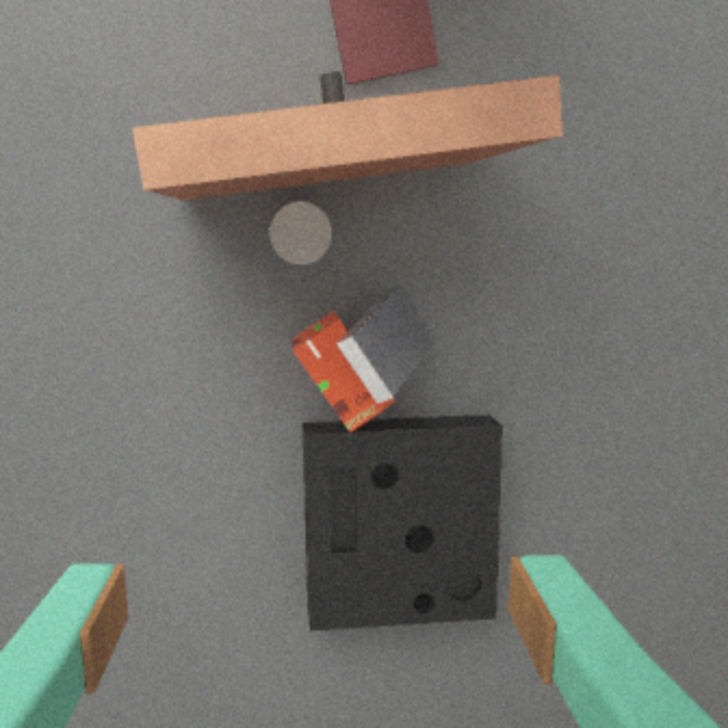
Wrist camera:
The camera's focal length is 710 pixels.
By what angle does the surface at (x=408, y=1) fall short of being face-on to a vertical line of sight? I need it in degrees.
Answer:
Around 0°
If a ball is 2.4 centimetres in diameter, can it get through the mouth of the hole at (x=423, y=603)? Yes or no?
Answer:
No
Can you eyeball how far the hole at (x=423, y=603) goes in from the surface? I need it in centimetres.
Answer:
Around 2.0 centimetres
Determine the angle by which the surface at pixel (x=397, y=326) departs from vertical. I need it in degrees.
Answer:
Around 40°
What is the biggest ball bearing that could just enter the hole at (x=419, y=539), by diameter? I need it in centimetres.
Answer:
Around 2.0 centimetres
